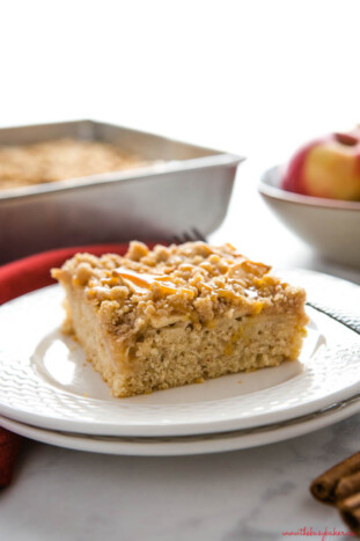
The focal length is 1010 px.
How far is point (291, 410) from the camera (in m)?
0.323
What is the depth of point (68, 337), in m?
0.407
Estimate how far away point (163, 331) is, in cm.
36.1
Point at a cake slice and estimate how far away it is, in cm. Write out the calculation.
Location: (180, 315)
Edges: (68, 311), (307, 320)
Apparent span = sqrt((307 - 68)^2 + (320 - 311)^2) = 239 px
True span: about 8.8 cm
Distance = focal length * true span / apparent span = 1010 * 8.8 / 239 = 37.2 cm
